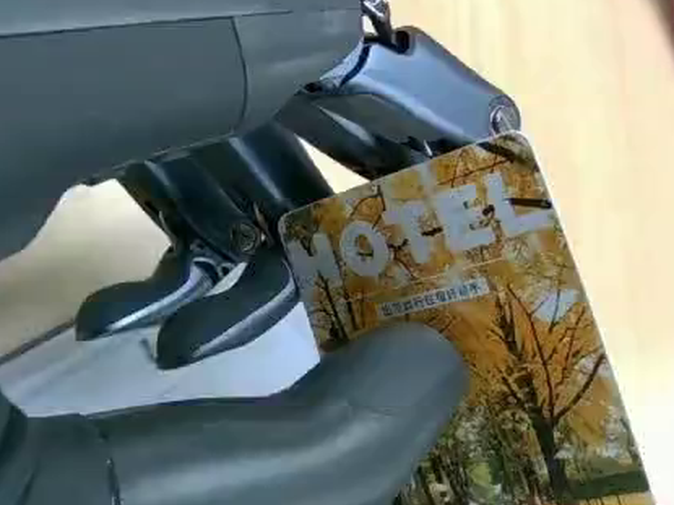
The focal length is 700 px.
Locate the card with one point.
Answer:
(492, 398)

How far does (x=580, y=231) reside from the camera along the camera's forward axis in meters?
0.350

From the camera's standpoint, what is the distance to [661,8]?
16.31 inches

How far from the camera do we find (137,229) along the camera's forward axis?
252 mm

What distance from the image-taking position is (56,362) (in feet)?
0.758
